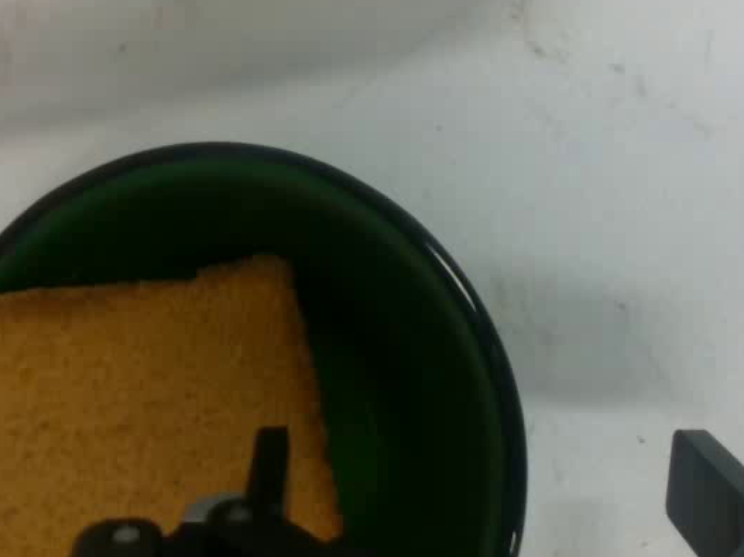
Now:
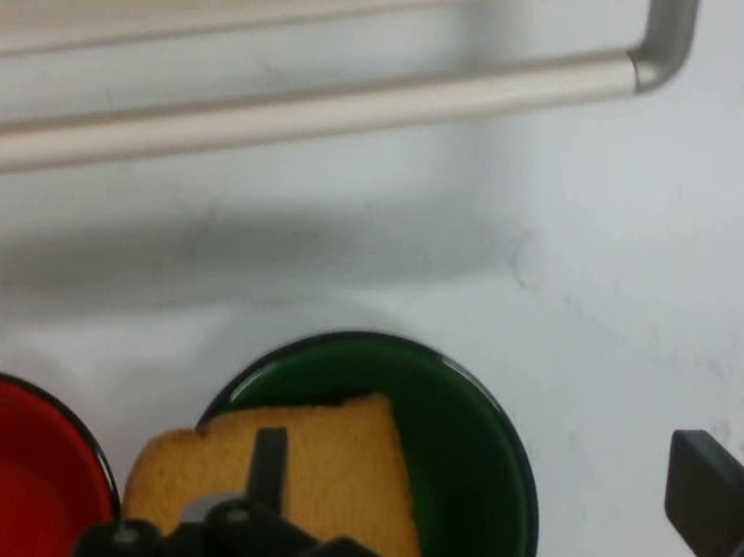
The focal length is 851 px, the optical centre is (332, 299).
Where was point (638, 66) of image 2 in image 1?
out of view
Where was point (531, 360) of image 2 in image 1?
[553, 181]
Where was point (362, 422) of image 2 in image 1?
[229, 304]
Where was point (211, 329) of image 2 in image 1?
[37, 169]
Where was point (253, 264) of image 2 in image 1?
[95, 59]
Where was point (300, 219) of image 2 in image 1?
out of view
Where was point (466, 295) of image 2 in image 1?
[439, 79]
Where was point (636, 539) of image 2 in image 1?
hidden
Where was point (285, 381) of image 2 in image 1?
[82, 240]
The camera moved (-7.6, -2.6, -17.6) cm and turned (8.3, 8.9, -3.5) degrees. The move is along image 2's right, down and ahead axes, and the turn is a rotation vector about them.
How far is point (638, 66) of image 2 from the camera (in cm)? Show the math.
In image 1: out of view, so can't triangulate
Depth by eye: about 32.5 cm
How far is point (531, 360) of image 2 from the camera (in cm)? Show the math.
In image 1: (553, 181)
Lens distortion: small
Corrected for the turn = (553, 181) rotated by (-8.3, -8.9, 3.5) degrees = (418, 316)
Disparity in x = 418 - 531 = -113 px
Pixels from centre = 418 - 332 = 86 px
Depth = (focal length * move right - pixels from centre * move ahead) / disparity = (851 * (-7.6) - 86 * (-17.6)) / (-113) = (-6467.6 - (-1513.6)) / (-113) = -4954 / (-113) = 43.8 cm
